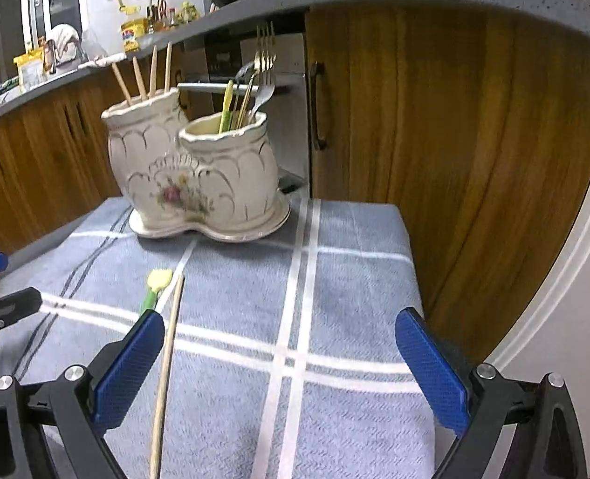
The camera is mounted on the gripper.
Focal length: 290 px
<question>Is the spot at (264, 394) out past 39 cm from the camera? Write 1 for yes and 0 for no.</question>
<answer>0</answer>
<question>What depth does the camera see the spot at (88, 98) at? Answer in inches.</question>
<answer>Estimated at 36.1 in.</answer>
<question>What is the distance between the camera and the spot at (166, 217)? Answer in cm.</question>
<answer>It's about 27.5 cm away.</answer>
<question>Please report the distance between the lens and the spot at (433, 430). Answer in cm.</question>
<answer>13.6 cm.</answer>
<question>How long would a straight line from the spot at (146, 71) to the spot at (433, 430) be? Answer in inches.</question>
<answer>approx 58.5 in</answer>
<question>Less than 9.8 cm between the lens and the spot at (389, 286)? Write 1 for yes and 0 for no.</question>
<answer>0</answer>
